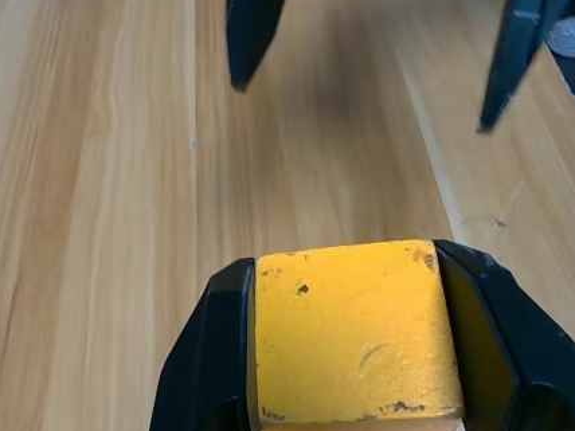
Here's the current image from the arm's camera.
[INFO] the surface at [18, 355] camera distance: 280 mm.
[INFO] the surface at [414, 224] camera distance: 291 mm.
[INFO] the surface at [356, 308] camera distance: 116 mm.
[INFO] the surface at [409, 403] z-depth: 103 mm.
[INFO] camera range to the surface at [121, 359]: 271 mm.
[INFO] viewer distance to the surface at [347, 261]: 123 mm.
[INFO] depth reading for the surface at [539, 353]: 84 mm.
